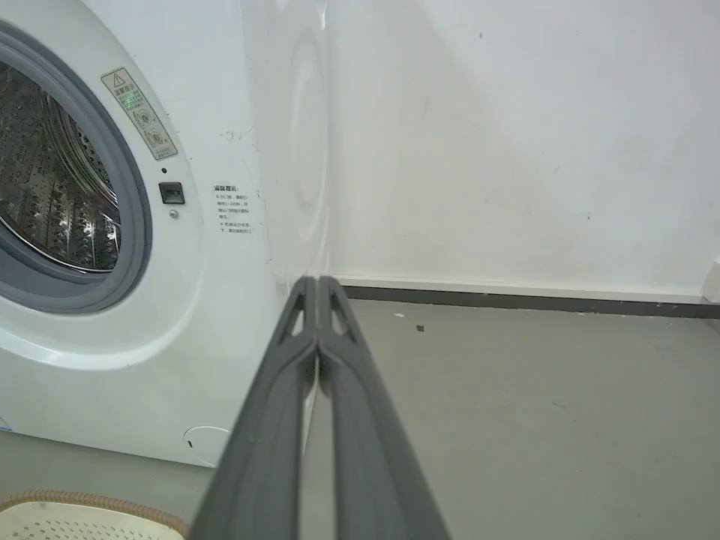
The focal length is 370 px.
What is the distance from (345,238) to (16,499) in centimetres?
75.1

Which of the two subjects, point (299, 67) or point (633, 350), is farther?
point (633, 350)

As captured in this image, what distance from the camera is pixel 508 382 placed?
2.620 feet

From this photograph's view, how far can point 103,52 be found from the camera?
278 mm

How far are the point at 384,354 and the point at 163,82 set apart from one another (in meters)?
0.70

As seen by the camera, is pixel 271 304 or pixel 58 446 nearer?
pixel 271 304

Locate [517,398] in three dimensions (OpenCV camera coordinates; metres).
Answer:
(0.305, 0.251, 0.763)

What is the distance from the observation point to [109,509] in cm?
39.3

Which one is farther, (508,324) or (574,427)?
(508,324)

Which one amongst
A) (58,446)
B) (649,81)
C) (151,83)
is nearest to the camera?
(151,83)

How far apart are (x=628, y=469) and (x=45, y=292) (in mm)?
929

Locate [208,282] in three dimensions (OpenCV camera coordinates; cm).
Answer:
(-15.9, 1.3, 37.2)

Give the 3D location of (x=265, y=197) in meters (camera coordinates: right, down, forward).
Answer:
(-0.085, -0.065, 0.324)

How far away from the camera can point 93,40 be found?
27.4 centimetres

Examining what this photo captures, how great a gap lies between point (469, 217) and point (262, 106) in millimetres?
665

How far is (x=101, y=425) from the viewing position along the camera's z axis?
1.758 feet

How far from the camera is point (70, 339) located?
0.47 m

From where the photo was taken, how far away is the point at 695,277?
3.055 ft

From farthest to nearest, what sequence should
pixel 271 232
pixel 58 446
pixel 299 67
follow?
pixel 58 446 → pixel 299 67 → pixel 271 232

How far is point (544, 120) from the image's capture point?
0.77 m

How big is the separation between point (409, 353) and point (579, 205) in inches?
19.17

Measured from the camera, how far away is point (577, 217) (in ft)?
2.85

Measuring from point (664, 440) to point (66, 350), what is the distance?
98.9 cm
